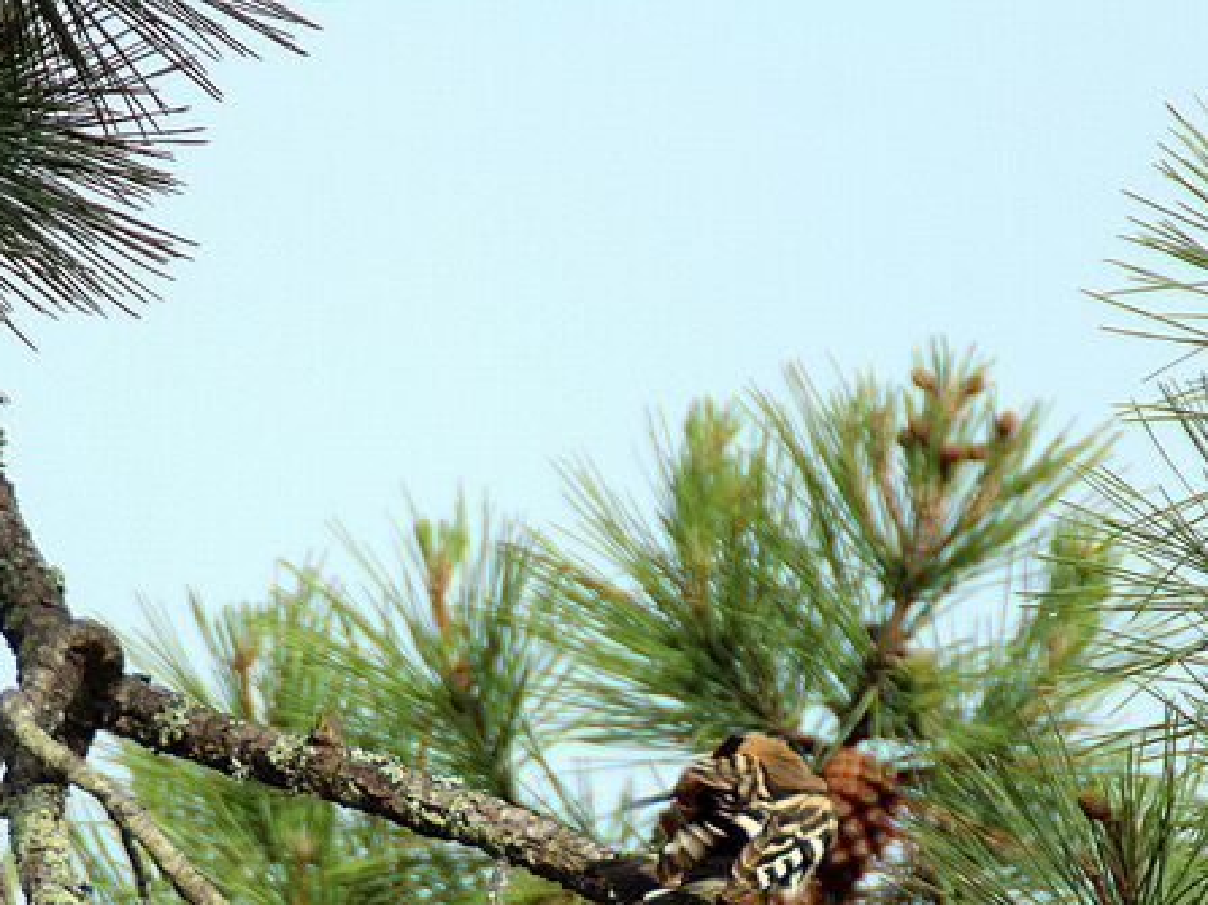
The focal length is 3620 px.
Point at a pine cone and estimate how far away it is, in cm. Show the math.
Position in the image: (858, 819)
Opposite edges: (841, 903), (868, 755)
Apparent size = √((868 − 841)² + (903 − 755)²) = 150 px
Physical size ≈ 7.5 cm
Distance from the camera = focal length × physical size ÷ apparent size = 3620 × 7.5 ÷ 150 = 181.0 cm
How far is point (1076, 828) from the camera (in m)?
1.348
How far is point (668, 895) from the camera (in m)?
1.255
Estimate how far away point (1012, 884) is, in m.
1.370
